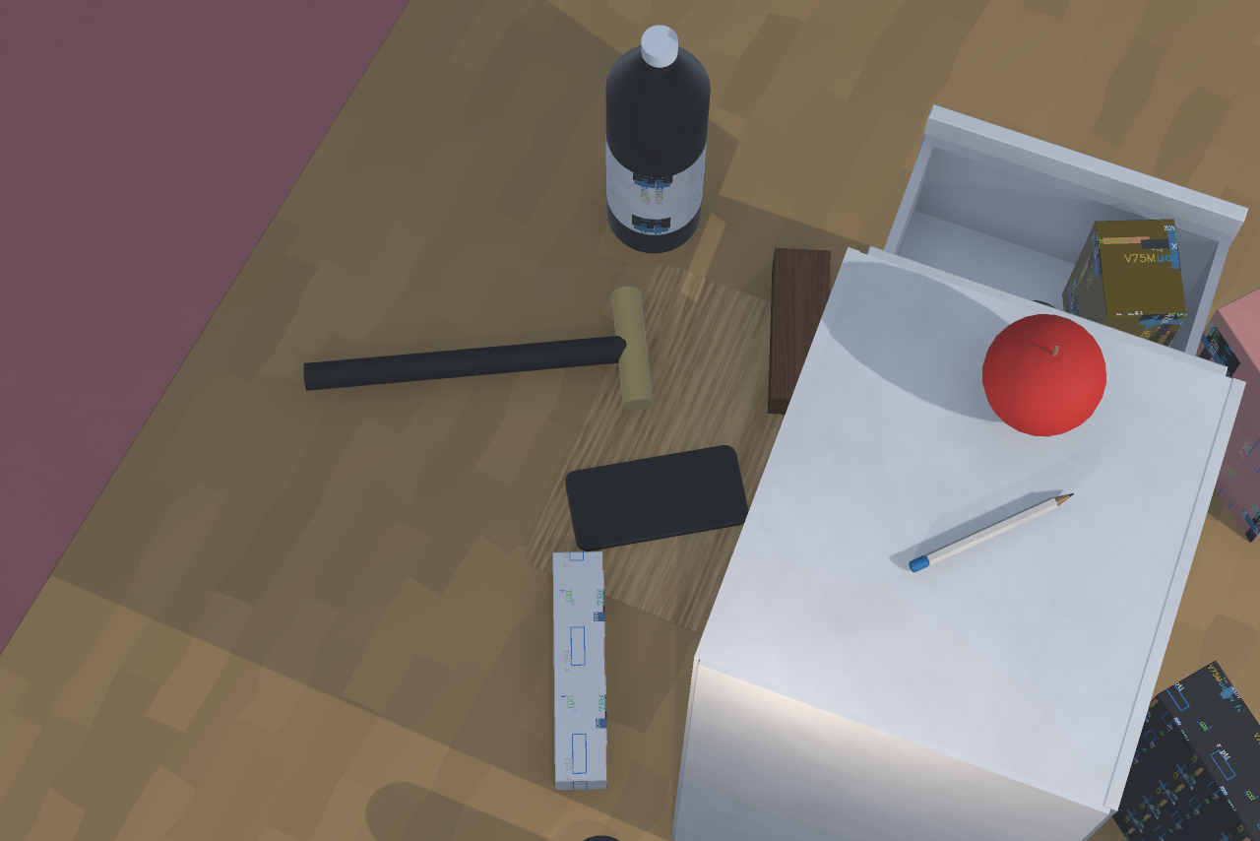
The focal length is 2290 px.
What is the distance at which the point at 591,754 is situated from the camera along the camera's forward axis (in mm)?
1915

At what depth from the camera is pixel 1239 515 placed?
6.617ft

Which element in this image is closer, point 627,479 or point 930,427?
point 930,427

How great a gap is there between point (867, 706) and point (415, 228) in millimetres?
908

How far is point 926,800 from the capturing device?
4.813 feet

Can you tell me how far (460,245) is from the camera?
6.957 feet

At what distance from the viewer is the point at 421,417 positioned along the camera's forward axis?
2.060 m

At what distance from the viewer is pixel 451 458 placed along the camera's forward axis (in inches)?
80.58

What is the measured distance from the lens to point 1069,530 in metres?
1.399

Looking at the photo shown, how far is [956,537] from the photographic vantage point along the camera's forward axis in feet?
4.582

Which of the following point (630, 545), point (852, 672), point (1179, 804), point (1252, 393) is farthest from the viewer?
point (630, 545)

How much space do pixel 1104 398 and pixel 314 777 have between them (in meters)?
0.828

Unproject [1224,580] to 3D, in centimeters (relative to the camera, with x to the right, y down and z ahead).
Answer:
(52.2, 14.1, 201.1)

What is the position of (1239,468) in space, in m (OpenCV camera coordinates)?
(0.525, 0.041, 1.971)

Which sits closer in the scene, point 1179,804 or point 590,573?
point 1179,804

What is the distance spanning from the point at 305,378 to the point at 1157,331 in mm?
779

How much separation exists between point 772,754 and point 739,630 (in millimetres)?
166
